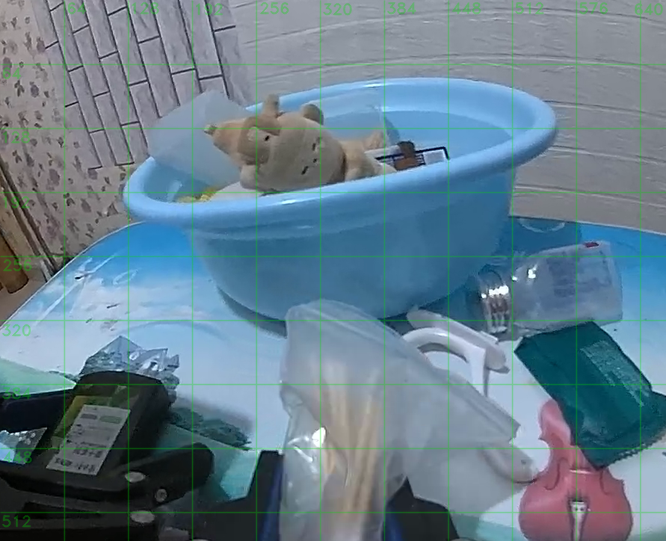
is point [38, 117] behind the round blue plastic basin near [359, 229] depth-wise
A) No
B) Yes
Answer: B) Yes
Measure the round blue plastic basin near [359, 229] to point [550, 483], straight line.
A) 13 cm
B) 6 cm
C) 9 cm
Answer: A) 13 cm
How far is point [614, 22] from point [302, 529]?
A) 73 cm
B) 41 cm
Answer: A) 73 cm
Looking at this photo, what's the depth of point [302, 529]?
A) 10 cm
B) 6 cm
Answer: A) 10 cm
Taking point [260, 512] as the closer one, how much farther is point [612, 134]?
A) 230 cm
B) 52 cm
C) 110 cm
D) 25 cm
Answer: B) 52 cm
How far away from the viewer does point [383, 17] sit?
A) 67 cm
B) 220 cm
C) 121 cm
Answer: A) 67 cm
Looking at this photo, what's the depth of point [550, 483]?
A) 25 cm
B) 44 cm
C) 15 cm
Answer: C) 15 cm
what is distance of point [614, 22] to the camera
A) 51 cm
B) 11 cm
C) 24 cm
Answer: A) 51 cm
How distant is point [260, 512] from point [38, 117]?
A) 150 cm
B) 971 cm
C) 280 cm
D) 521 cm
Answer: A) 150 cm
